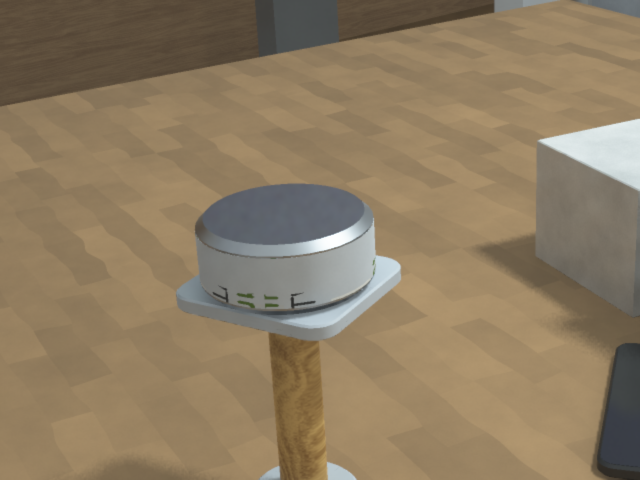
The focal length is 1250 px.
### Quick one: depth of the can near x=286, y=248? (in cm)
55.5 cm

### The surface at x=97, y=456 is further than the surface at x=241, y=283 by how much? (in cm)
14.6 cm

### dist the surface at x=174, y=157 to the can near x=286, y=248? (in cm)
64.4 cm

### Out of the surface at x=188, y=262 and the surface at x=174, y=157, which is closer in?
The surface at x=188, y=262

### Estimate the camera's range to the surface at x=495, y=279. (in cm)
89.5 cm

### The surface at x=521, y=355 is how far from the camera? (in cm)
79.0 cm

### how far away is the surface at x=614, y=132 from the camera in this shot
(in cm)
89.6 cm

